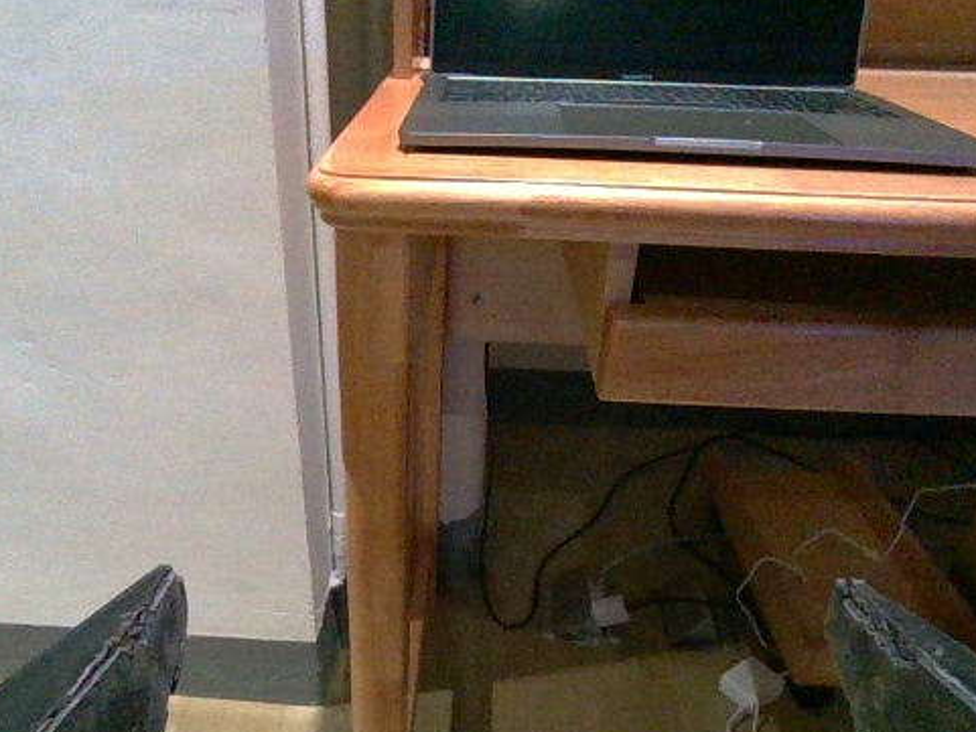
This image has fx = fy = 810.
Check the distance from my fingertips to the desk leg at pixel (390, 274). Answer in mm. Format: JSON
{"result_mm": 310}

